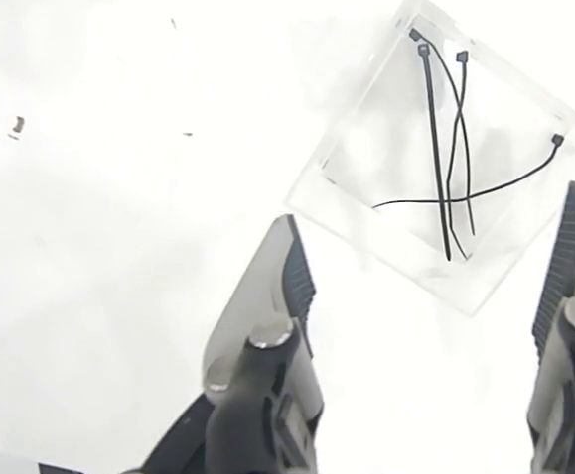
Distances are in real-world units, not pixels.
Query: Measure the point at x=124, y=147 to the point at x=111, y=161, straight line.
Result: 0.010 m
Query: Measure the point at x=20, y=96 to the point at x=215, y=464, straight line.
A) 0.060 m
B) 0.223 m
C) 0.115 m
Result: B
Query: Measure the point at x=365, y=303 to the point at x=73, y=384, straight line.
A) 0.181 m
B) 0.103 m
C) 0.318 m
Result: A
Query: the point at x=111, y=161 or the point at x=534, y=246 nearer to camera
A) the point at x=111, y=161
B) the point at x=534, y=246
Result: B
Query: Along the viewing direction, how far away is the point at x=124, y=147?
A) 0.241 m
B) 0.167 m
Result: A
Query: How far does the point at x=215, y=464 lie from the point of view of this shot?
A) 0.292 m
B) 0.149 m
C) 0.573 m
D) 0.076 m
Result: D
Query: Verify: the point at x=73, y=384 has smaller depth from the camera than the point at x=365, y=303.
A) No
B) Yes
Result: A
